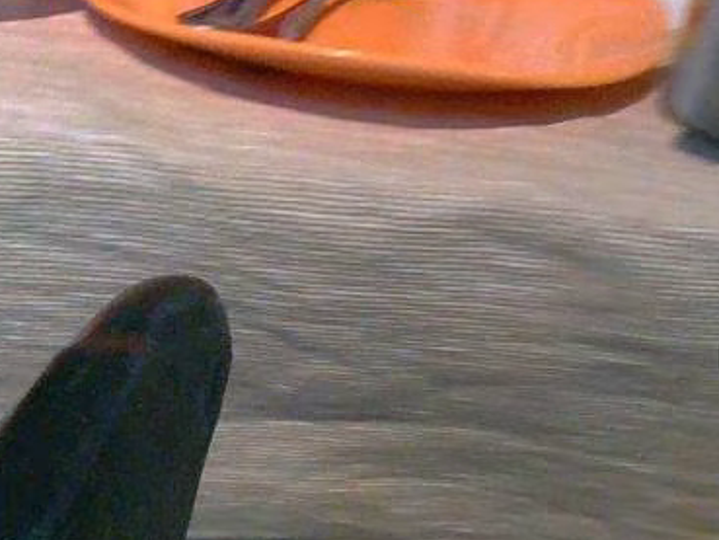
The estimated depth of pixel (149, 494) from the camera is 0.075 meters.
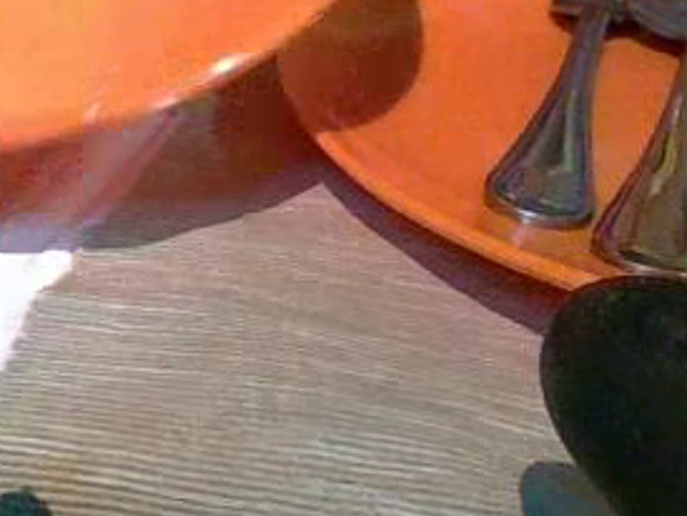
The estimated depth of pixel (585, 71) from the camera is 0.246 meters.
